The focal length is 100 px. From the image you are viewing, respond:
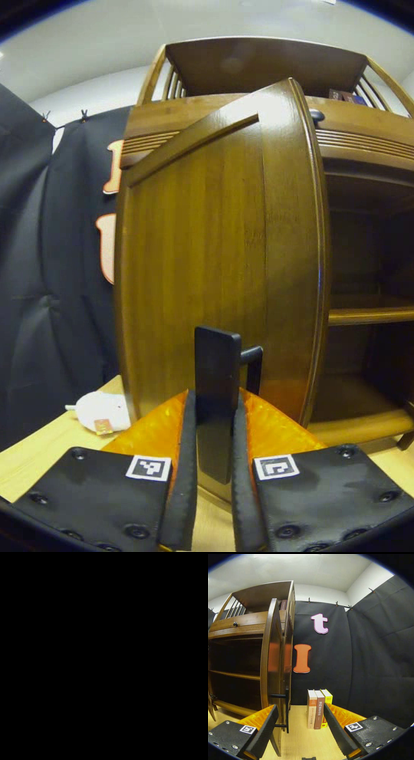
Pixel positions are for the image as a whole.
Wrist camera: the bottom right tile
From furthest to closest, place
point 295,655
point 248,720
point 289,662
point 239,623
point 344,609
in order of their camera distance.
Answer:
point 344,609
point 295,655
point 289,662
point 239,623
point 248,720

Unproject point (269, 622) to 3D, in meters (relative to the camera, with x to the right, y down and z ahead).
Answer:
(-0.071, -0.070, 0.149)

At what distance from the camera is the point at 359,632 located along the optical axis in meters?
0.99

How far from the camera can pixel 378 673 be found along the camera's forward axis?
70.5 cm

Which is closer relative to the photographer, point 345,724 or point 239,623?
point 345,724

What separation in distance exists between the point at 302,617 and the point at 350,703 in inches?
49.65

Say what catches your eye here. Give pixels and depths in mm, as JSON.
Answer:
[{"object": "books", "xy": [320, 709], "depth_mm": 467}]

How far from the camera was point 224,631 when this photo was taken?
0.40 metres

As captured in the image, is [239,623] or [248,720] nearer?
[248,720]

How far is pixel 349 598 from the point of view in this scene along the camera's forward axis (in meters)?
1.64

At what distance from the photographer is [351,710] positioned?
883 mm

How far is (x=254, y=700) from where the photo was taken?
2.130 ft

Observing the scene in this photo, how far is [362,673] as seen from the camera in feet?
2.94

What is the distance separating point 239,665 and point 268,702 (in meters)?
0.86

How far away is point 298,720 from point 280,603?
3.583ft

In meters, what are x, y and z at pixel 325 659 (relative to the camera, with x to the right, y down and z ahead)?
(0.159, 0.034, 1.012)

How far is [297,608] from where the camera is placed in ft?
3.44

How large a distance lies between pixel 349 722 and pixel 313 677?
90.8 centimetres
